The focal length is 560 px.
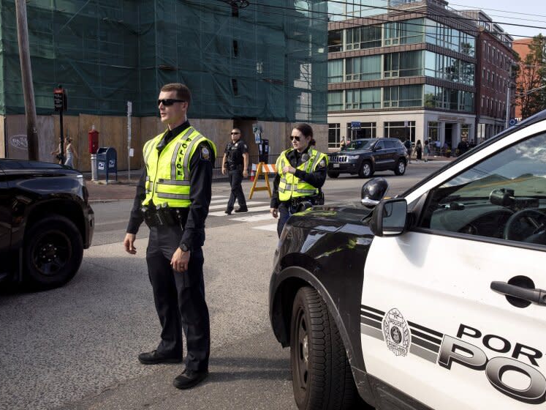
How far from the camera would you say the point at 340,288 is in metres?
2.79

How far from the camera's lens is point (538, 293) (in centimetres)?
182

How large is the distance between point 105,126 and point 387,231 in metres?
25.3

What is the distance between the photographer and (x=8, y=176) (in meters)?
5.37

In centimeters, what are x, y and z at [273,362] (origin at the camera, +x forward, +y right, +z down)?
(409, 0, 115)

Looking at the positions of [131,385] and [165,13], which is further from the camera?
[165,13]

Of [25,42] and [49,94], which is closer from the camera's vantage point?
[25,42]

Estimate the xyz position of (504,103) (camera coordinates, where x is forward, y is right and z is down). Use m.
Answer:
(69.33, 28.69, -12.53)

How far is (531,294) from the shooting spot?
183 centimetres

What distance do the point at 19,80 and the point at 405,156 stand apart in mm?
17587

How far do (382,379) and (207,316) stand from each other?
5.28ft

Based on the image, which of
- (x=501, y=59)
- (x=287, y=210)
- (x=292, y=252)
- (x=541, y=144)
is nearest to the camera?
(x=541, y=144)

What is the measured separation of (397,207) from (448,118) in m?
56.6

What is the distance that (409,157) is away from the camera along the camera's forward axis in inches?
1800

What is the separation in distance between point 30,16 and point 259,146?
12108 mm

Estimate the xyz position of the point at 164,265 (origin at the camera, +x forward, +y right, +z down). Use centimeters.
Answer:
(379, -73, 41)

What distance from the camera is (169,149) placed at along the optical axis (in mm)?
3664

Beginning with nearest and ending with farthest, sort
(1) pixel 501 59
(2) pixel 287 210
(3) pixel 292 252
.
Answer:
(3) pixel 292 252
(2) pixel 287 210
(1) pixel 501 59

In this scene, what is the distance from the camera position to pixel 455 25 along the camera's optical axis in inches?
2114

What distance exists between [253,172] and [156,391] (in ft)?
71.8

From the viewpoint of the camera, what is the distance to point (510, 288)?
1905mm

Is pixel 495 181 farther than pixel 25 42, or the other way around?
pixel 25 42

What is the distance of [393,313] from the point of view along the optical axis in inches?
93.6
